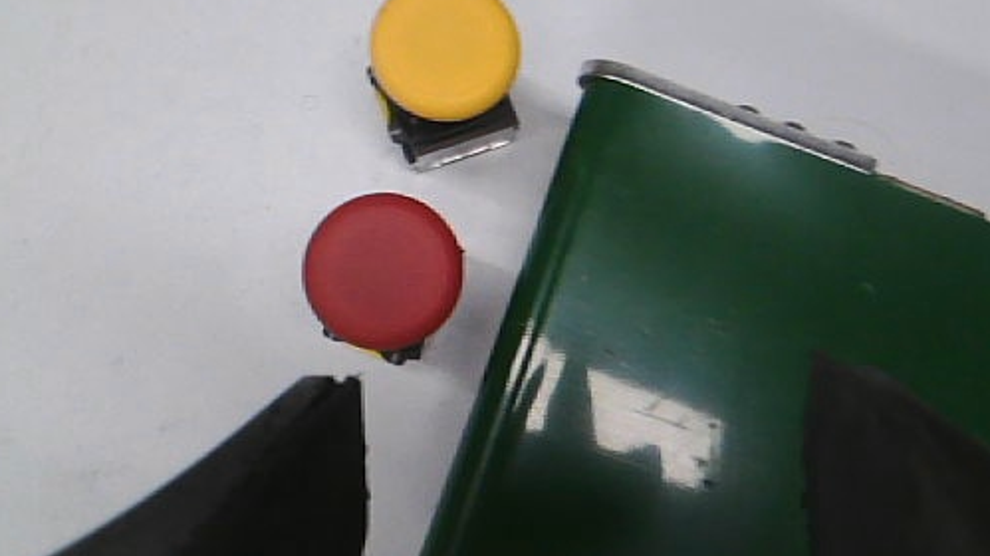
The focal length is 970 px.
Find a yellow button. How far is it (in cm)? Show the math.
Pixel: (443, 36)
Endpoints: (370, 47), (518, 47)
Span in the image = 518 - 370 = 148 px
True span ≈ 3.8 cm
Depth = focal length × true span / span in the image = 970 × 3.8 / 148 = 24.9 cm
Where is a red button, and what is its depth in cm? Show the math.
Pixel: (385, 255)
Endpoints: (304, 272), (461, 272)
Span in the image = 461 - 304 = 157 px
True span ≈ 3.8 cm
Depth = focal length × true span / span in the image = 970 × 3.8 / 157 = 23.5 cm
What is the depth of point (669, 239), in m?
0.253
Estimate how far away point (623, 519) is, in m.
0.240
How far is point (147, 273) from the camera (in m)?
0.304
